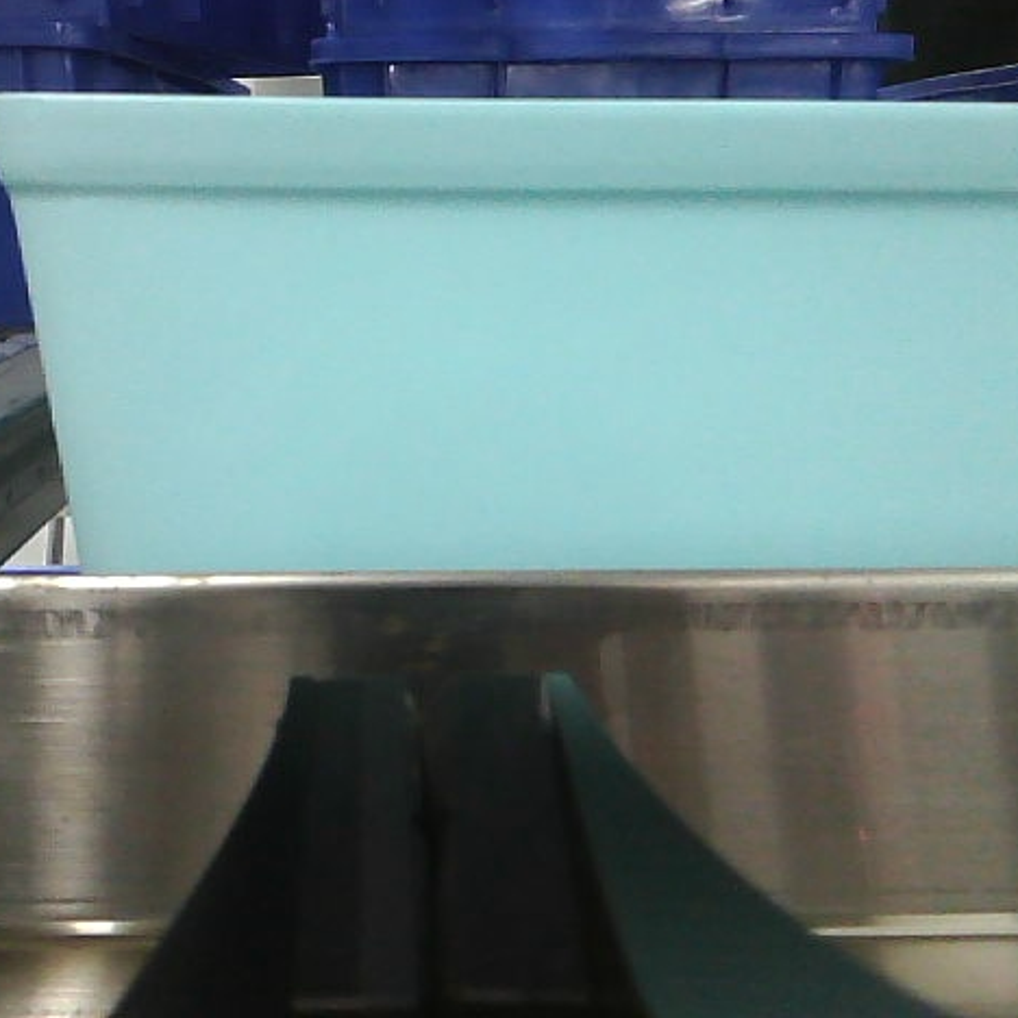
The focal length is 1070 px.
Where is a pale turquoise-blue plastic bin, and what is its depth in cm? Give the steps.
Location: (353, 333)
Edge pixels: (553, 103), (553, 566)
Size in the image = 566 - 103 = 463 px
True size: about 9.7 cm
Distance from the camera = focal length * true size / size in the image = 1070 * 9.7 / 463 = 22.4 cm
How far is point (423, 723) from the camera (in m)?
0.102
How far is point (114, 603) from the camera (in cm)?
21.6
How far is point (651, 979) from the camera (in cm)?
6.3
